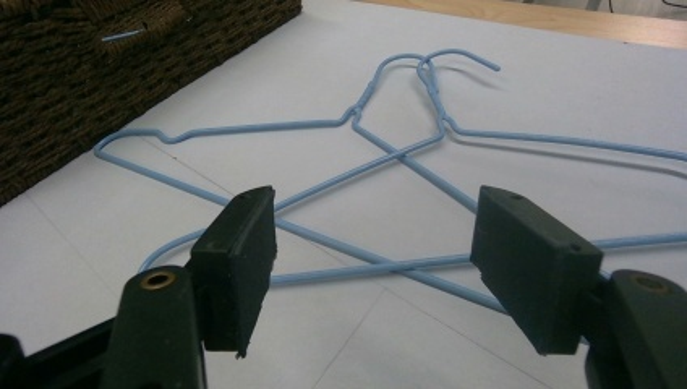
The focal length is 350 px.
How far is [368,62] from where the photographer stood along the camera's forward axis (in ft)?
1.097

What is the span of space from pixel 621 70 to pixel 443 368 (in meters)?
0.273

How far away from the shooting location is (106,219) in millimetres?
249

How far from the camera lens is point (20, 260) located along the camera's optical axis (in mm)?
235

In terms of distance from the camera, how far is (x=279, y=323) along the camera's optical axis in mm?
182

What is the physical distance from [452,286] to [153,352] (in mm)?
155

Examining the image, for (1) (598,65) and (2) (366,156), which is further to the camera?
(1) (598,65)

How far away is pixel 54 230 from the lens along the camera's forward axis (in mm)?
249

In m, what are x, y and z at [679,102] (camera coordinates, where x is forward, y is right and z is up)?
(0.242, 0.232, 0.063)

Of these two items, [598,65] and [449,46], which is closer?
[598,65]

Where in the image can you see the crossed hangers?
(389,153)

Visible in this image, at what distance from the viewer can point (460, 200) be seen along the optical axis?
8.40 inches

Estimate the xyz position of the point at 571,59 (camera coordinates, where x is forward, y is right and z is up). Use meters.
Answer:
(0.294, 0.192, 0.113)

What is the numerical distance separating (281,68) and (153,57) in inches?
4.57

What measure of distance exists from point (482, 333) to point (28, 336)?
24.5cm

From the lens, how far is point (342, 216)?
0.724 feet

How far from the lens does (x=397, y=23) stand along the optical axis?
37.8cm

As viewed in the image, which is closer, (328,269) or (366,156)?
(328,269)
